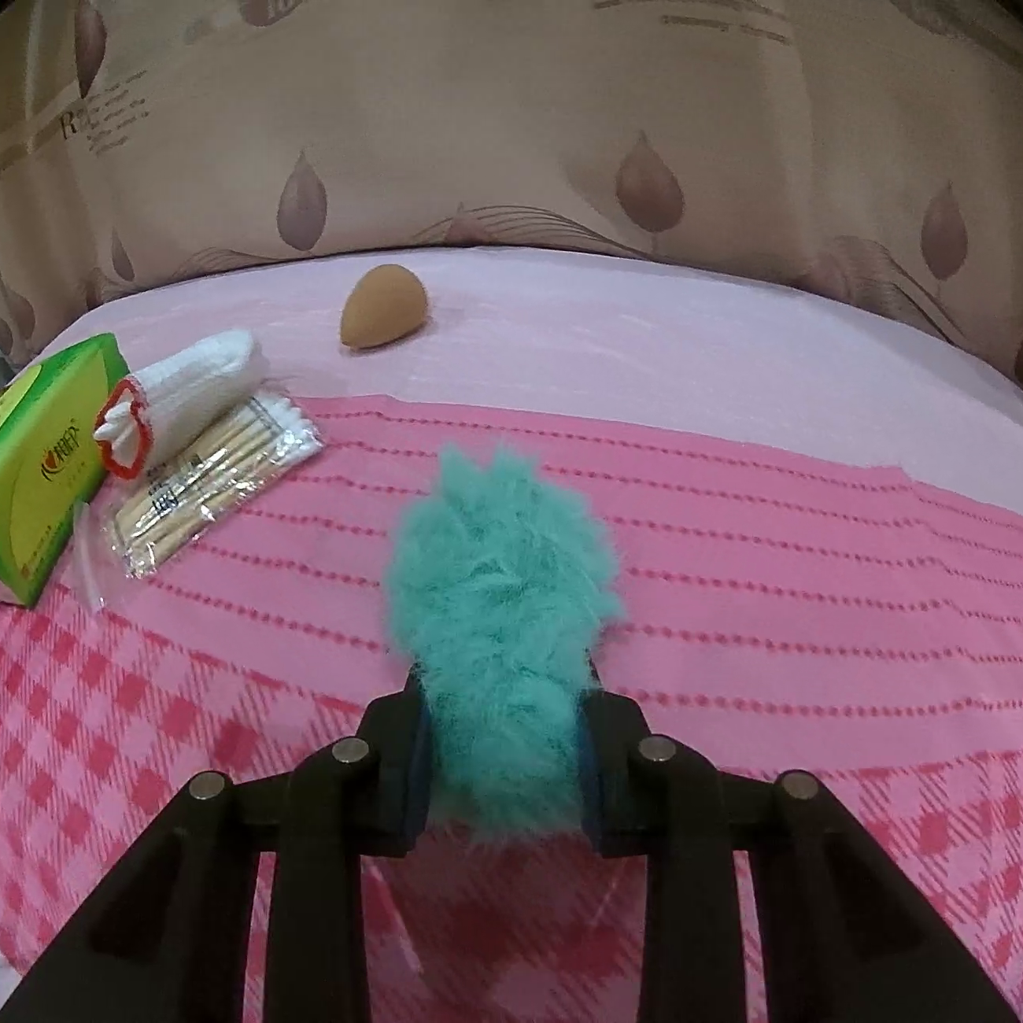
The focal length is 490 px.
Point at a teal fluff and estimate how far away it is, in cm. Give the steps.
Position in the image: (504, 570)
Edges: (391, 622), (587, 660)
Size in pixels = √((587 - 391)² + (660 - 622)²) = 200 px
True size ≈ 4.5 cm
Depth = focal length · true size / size in pixels = 490 · 4.5 / 200 = 11.0 cm
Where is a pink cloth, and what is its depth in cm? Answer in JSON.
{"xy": [783, 659], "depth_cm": 12.3}
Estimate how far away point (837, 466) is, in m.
0.174
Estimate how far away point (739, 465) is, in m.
0.175
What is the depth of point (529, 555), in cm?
11.5
